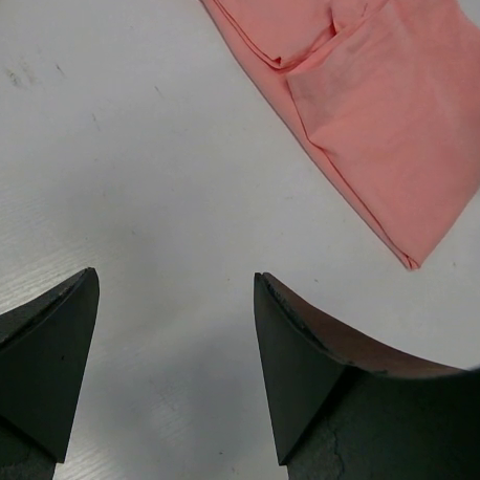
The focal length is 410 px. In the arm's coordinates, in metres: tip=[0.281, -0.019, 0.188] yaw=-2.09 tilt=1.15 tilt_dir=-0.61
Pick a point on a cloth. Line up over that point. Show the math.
Cloth: pixel (376, 70)
Going straight down, the gripper lands at: (140, 313)
Offset right in the picture ≈ 0.206 m
Offset up in the picture ≈ 0.222 m
Picture right, in the arm's axes = (cos(yaw), sin(yaw)) = (cos(-2.09), sin(-2.09)) = (-0.496, -0.868)
Picture up, in the arm's axes = (-sin(yaw), cos(yaw)) = (0.868, -0.496)
Move = offset right × picture right + offset up × picture up = 0.206 × (-0.496, -0.868) + 0.222 × (0.868, -0.496) = (0.091, -0.289) m
New position = tip + move = (0.281, -0.019) + (0.091, -0.289) = (0.372, -0.308) m
Distance to move = √(0.091² + (-0.289)²) = 0.303 m
Lined up to begin with (within 0.02 m)? 0.303 ≥ 0.02, so no
